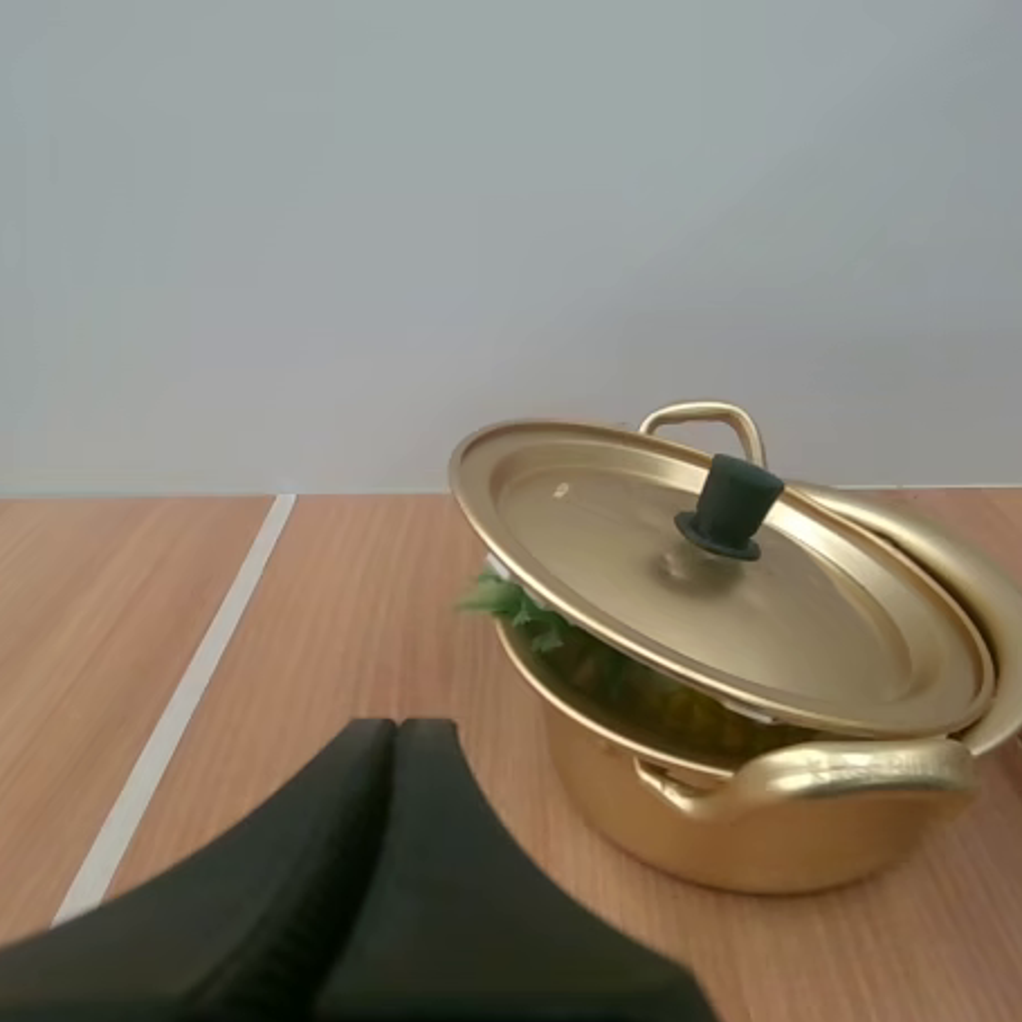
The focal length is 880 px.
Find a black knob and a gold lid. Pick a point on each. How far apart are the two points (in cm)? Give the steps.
Black knob: at (740, 493), depth ≈ 25.3 cm
Gold lid: at (825, 634), depth ≈ 25.0 cm
Offset across the image ≈ 4.7 cm
Depth offset = 25.3 − 25.0 = 0.3 cm
Straight-line distance = √(offset across the image² + depth offset²) = √(4.7² + 0.3²) = 4.7 cm
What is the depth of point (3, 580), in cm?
43.1
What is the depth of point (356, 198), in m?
0.410
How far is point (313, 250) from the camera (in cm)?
42.5
